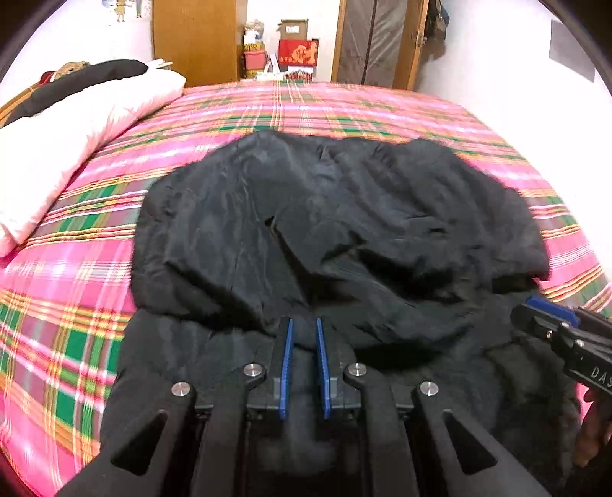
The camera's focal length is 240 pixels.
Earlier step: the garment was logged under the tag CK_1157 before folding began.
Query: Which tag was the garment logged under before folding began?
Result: CK_1157
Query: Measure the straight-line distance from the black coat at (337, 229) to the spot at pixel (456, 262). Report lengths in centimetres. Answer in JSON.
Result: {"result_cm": 8.2}
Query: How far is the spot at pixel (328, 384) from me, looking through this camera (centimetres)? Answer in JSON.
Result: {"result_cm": 6.8}
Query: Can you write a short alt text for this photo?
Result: Robot grippers reach toward a black garment lying on a bed with a bright plaid cover.
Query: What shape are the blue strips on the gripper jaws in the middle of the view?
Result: Long, thin and straight
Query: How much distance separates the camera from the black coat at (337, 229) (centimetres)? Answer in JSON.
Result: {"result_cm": 13.1}
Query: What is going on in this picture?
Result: A dark, bunched-up garment lies on a bed with a pink, green and yellow plaid cover, with black gripper jaws in front of it and another gripper at the right edge.
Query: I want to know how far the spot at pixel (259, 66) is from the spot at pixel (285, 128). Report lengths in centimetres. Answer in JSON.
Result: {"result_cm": 199.6}
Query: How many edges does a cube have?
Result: 12 edges
